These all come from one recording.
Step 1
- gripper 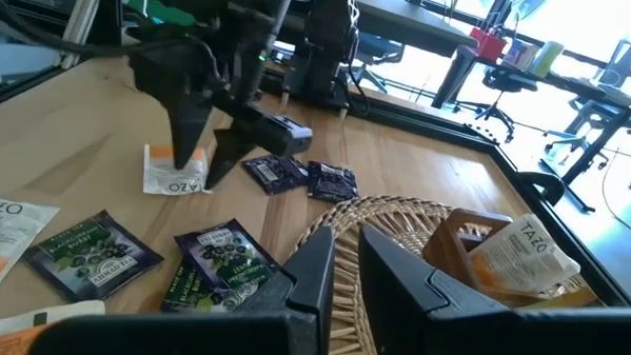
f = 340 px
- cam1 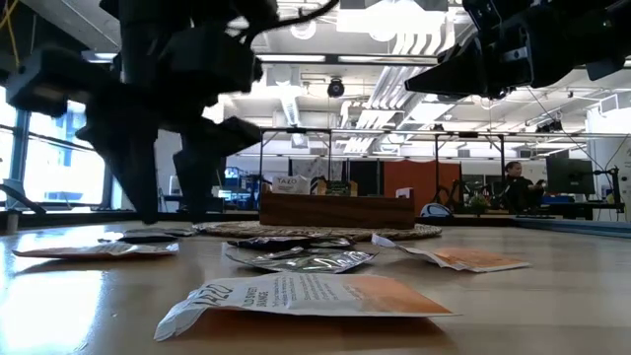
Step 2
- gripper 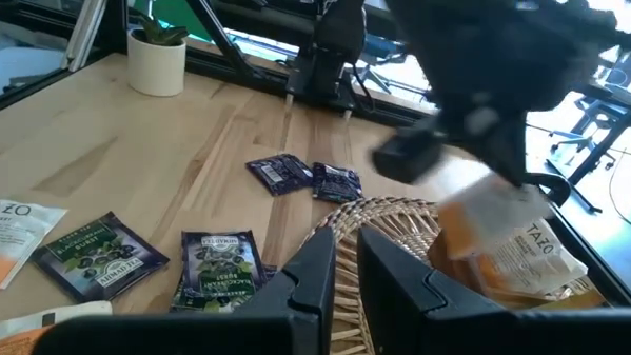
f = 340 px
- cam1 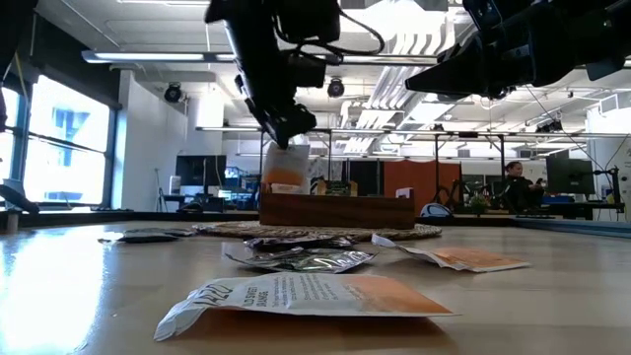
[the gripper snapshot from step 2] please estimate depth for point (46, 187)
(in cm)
31 cm
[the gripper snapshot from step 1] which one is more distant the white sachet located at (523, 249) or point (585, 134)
Point (585, 134)
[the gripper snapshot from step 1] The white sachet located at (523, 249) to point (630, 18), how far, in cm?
382 cm
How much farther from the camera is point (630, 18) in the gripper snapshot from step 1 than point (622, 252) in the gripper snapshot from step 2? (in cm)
56 cm
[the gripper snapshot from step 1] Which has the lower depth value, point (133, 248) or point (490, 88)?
Point (133, 248)
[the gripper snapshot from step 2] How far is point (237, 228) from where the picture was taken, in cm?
33 cm
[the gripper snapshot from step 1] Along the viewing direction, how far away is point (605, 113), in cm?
279 cm
